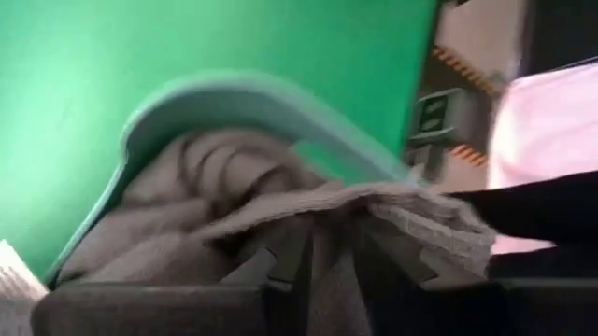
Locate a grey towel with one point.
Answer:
(411,213)

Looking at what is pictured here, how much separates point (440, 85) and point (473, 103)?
0.177 ft

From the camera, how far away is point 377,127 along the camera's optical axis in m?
0.281

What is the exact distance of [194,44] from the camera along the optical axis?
20.9cm

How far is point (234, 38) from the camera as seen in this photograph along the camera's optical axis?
0.222 meters

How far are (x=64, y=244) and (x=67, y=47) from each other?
0.376 feet

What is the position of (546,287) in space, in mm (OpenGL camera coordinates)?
(29, -14, -35)

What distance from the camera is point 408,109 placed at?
30.0 centimetres

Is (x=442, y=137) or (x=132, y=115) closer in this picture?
(x=132, y=115)

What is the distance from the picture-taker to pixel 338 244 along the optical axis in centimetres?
11.3

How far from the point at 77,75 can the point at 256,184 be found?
13.4 centimetres

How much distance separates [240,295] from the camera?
3.5cm

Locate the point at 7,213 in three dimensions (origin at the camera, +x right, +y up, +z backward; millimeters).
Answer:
(-158, -23, -161)

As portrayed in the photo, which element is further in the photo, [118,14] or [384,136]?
[384,136]

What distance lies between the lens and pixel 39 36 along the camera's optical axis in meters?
0.170

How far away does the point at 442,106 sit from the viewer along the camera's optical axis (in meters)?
0.282

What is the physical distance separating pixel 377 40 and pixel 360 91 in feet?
0.184

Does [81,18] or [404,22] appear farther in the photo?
[404,22]
